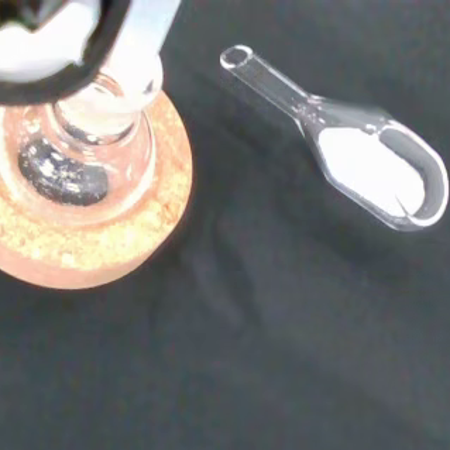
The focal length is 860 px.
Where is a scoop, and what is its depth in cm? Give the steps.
Position in the image: (368, 154)
Edges: (225, 51), (443, 209)
Apparent span = √((443 - 225)² + (209 - 51)²) = 269 px
Real span ≈ 10.7 cm
Depth = focal length · real span / apparent span = 860 · 10.7 / 269 = 34.2 cm
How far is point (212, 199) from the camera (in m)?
0.329
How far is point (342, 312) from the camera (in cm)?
34.5
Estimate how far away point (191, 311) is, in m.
0.318
